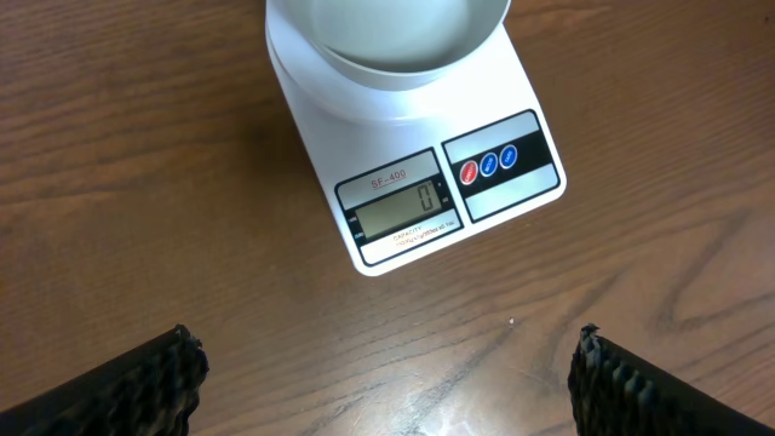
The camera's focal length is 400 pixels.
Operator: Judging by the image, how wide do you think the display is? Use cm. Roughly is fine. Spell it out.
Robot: Two centimetres
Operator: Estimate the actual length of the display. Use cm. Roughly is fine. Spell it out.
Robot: Five centimetres
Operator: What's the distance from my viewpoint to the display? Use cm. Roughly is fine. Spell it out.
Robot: Twenty-five centimetres
